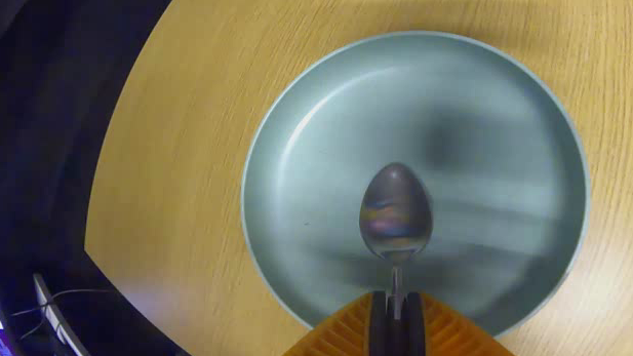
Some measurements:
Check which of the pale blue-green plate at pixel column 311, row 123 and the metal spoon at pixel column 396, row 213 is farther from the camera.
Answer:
pale blue-green plate
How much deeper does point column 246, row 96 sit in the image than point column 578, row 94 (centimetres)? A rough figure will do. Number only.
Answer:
13
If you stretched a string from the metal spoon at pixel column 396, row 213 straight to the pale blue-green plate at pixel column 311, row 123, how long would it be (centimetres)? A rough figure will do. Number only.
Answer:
11
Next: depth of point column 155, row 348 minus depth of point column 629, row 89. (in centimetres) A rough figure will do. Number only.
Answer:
67
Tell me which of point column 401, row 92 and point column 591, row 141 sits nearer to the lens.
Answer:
point column 591, row 141
